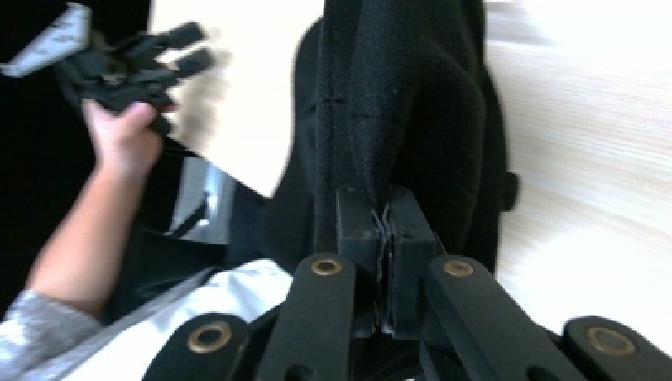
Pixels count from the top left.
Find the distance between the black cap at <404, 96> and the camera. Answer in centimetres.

The camera is 9.8 centimetres from the black cap at <404, 96>.

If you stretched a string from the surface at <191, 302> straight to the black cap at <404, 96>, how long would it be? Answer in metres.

I'd say 0.455 metres.

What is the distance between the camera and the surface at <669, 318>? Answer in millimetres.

Looks like 194 millimetres.

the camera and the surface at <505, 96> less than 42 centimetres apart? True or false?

True

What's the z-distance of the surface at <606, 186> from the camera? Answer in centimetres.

Maybe 20.8 centimetres.

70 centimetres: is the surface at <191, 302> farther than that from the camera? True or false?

False

